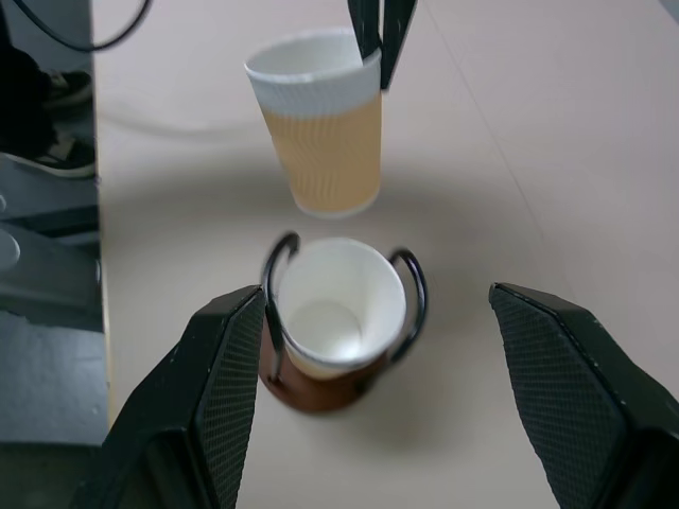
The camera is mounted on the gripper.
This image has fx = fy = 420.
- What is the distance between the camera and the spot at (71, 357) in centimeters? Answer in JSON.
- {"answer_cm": 97.6}
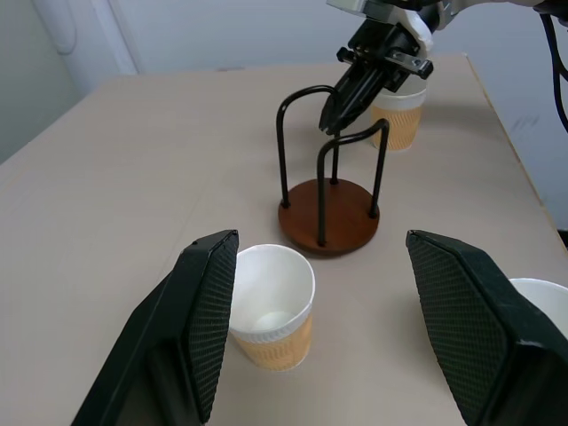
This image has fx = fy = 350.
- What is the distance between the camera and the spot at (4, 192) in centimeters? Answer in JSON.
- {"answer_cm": 50.2}
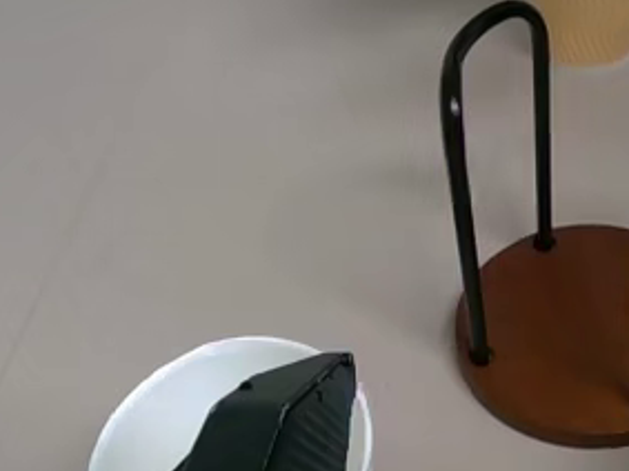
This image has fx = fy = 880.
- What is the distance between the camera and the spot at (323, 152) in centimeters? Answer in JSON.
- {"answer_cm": 42.3}
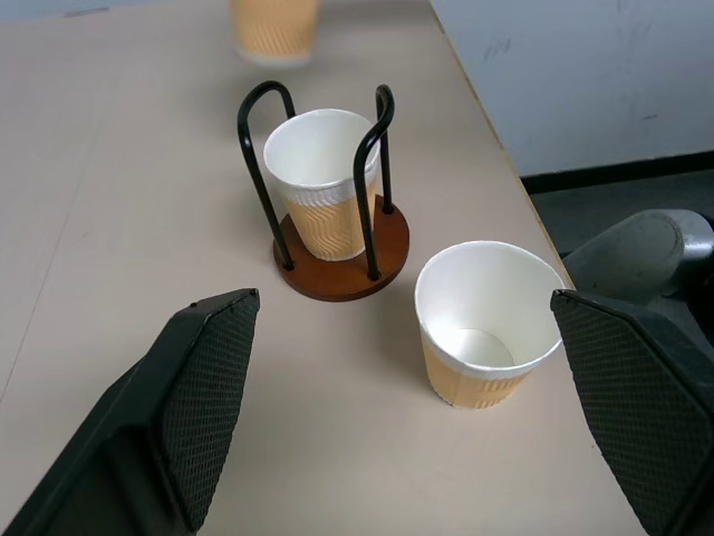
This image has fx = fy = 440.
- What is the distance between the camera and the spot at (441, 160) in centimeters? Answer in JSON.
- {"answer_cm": 38.6}
